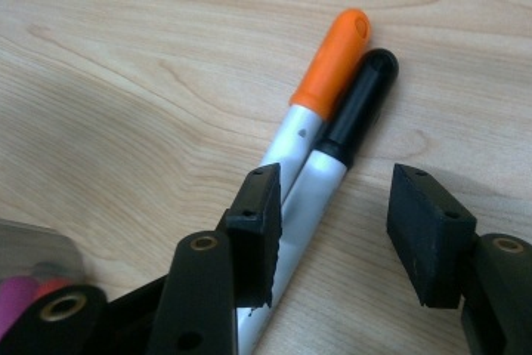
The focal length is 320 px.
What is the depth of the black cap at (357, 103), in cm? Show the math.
True size: about 1.4 cm
Edge pixels: (343, 96), (377, 114)
Apparent size = sqrt((377 - 343)^2 + (114 - 96)^2) = 38 px
Depth = focal length * true size / apparent size = 320 * 1.4 / 38 = 11.8 cm
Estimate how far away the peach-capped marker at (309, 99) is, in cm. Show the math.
True size: about 1.6 cm
Edge pixels: (294, 92), (331, 111)
Apparent size = sqrt((331 - 294)^2 + (111 - 92)^2) = 42 px
Depth = focal length * true size / apparent size = 320 * 1.6 / 42 = 12.2 cm
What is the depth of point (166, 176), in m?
0.148
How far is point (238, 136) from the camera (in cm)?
14.3
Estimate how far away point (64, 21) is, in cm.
20.1
